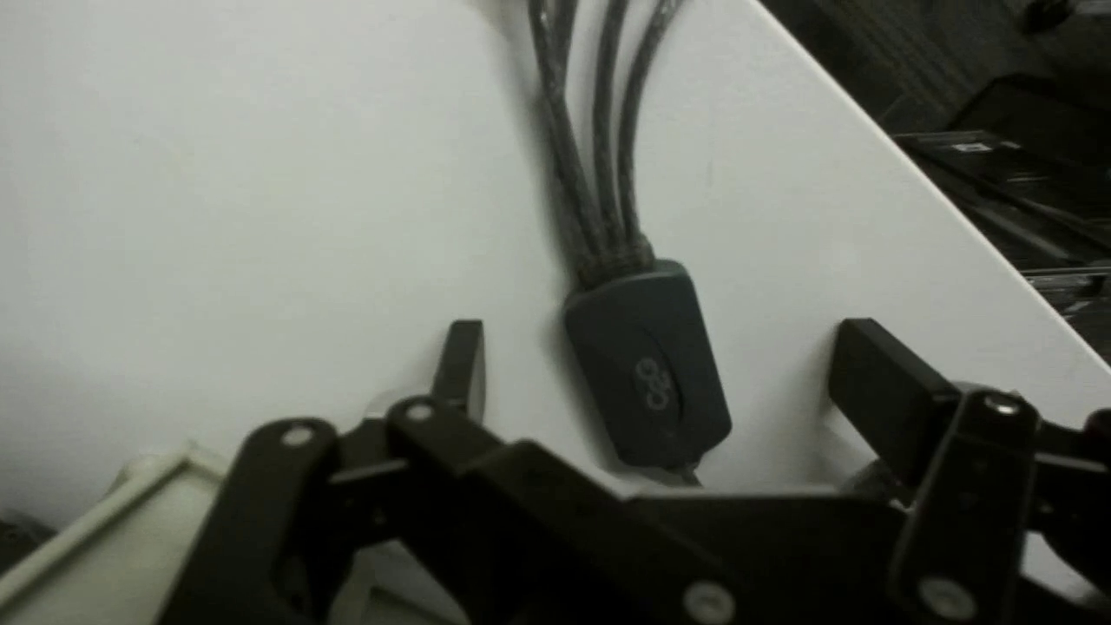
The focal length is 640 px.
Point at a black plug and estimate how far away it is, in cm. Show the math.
Position in the image: (634, 324)
Opposite edges: (593, 395), (711, 350)
Size in the image = sqrt((711 - 593)^2 + (395 - 350)^2) = 126 px
Actual size ≈ 2.7 cm
Depth = focal length * actual size / size in the image = 640 * 2.7 / 126 = 13.7 cm
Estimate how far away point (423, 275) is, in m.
0.139
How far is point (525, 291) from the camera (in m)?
0.140
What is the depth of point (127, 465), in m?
0.155
